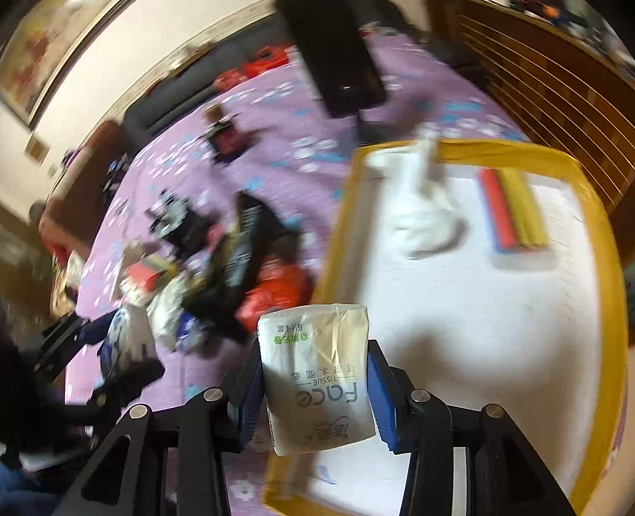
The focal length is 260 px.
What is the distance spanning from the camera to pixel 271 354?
0.104 metres

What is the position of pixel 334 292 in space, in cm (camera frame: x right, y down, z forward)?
(1.3, 2.6, 19.4)

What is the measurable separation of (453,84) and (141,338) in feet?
1.549

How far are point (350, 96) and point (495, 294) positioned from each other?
0.766 ft

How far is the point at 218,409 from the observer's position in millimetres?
69

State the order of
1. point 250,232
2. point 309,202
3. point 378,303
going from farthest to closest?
point 309,202 → point 250,232 → point 378,303

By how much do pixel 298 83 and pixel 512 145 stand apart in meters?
0.443

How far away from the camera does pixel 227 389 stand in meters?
0.080

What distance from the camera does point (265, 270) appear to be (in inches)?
8.46

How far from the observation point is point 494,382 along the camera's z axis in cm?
13.6

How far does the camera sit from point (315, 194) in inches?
11.12

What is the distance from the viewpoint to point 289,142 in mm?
350

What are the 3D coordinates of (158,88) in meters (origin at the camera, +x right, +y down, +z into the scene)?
(-0.984, -1.096, 1.139)

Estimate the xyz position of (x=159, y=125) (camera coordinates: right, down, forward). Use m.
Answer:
(-1.006, -0.881, 1.287)

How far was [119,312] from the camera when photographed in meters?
0.145

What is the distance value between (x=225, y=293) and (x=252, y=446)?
138 mm

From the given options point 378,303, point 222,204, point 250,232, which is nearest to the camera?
point 378,303

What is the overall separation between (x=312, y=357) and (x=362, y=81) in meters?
0.263

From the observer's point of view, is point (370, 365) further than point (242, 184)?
No

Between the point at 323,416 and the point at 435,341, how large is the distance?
0.356ft

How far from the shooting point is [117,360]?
0.412ft

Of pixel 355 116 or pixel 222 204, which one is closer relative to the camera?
pixel 355 116

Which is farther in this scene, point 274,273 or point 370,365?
point 274,273
